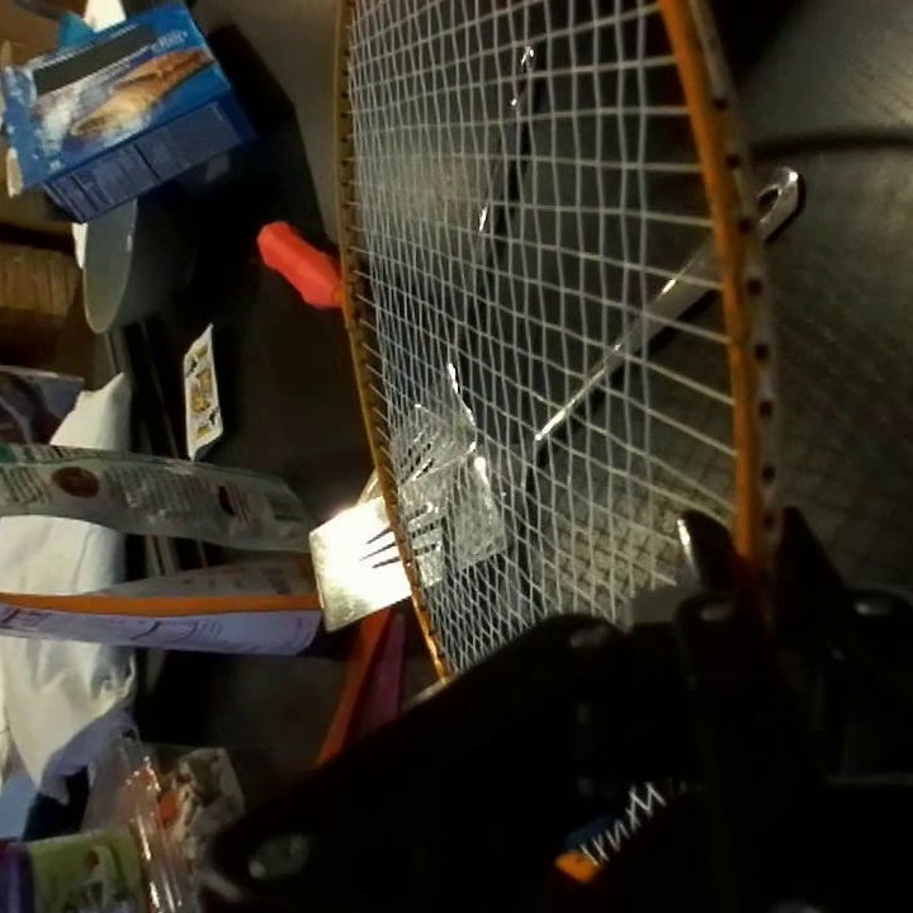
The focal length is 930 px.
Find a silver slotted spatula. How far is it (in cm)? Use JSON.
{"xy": [356, 567], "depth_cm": 45.4}
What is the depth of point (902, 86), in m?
0.28
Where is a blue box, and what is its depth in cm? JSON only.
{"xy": [123, 107], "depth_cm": 69.3}
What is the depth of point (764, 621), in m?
0.13
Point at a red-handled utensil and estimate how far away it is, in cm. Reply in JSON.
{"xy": [301, 261], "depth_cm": 57.8}
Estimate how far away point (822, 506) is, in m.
0.29
